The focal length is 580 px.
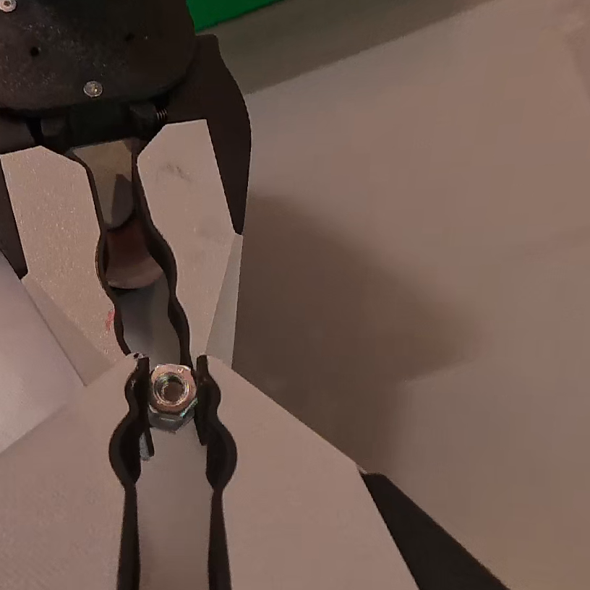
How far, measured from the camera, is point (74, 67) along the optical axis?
0.191m

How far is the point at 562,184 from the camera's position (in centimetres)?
34.6

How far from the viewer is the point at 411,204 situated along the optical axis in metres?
0.335

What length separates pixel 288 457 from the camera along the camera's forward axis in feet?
0.318

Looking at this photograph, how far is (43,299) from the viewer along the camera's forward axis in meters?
0.161

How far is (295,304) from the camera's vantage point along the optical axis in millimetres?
302

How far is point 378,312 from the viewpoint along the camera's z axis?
303 mm

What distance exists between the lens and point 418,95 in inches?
14.58
